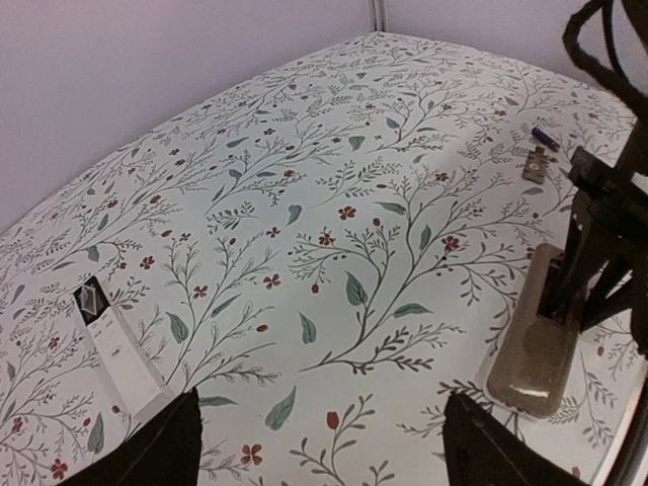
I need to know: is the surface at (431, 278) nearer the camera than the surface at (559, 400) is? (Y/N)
N
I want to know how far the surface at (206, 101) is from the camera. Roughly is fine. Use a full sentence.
The surface at (206, 101) sits 23 inches from the camera.
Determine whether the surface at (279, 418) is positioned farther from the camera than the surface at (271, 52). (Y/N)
N
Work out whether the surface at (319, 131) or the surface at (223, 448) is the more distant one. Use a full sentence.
Of the surface at (319, 131) and the surface at (223, 448), the more remote from the camera is the surface at (319, 131).
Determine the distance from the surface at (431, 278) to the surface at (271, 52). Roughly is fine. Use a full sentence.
Measured point to point, the surface at (431, 278) and the surface at (271, 52) are 24 inches apart.
